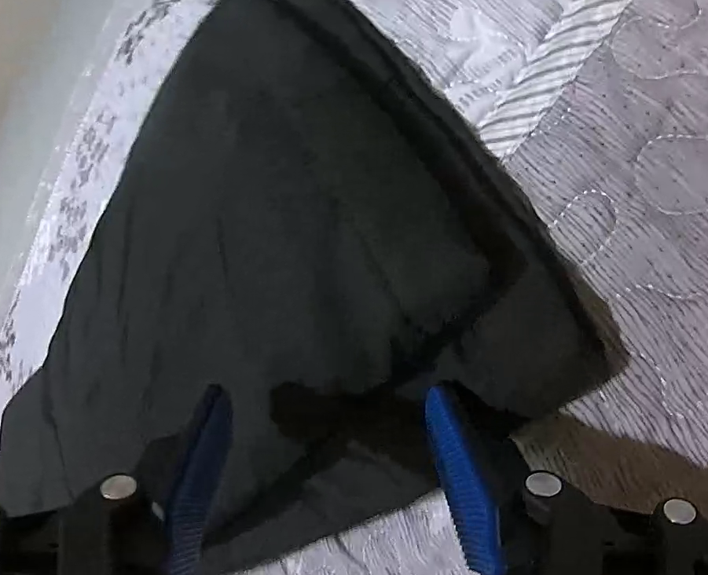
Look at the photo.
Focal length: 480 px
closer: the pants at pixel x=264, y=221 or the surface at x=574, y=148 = surface at x=574, y=148
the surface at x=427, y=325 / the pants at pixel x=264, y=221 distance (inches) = 3.0
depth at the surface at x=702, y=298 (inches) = 3.5
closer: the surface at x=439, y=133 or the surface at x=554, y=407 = surface at x=554, y=407
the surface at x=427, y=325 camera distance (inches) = 4.9
